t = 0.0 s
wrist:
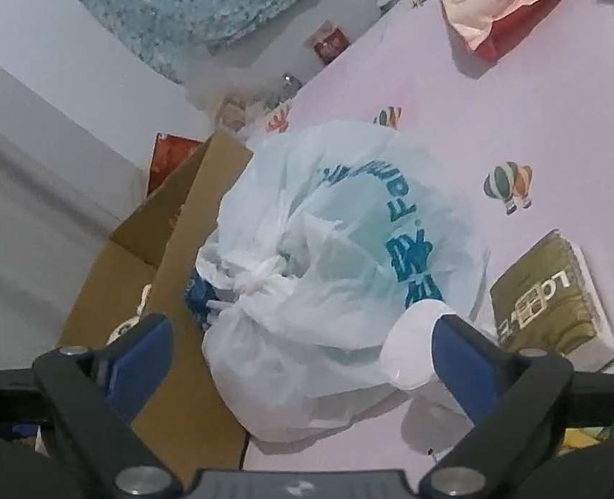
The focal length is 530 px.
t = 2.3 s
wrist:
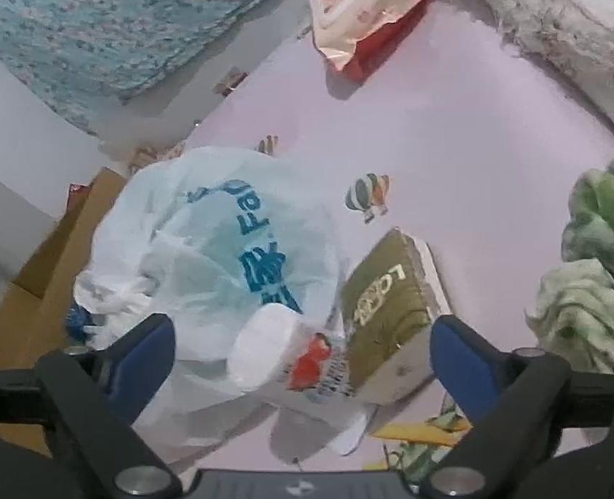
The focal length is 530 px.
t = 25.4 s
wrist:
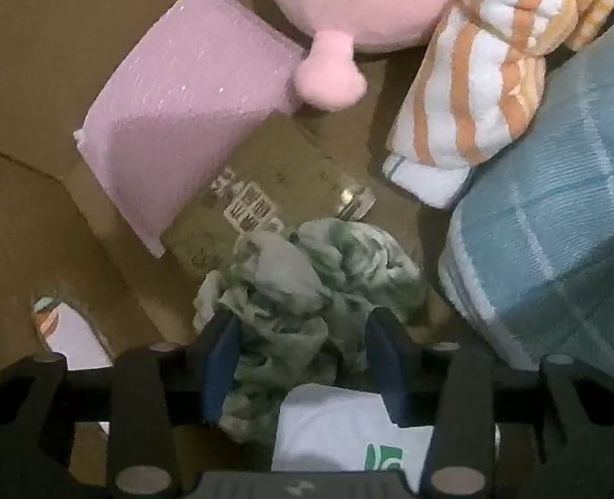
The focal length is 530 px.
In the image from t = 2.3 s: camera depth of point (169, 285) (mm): 315
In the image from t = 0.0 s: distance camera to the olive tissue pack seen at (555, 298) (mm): 231
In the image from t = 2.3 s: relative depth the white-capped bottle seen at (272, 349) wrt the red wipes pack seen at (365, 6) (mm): -193
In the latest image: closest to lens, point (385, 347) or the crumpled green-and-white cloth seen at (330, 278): point (385, 347)
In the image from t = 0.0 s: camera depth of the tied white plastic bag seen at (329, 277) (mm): 319
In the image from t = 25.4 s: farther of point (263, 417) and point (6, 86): point (6, 86)
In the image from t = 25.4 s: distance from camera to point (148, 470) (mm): 61
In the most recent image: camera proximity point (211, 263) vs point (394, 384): point (394, 384)
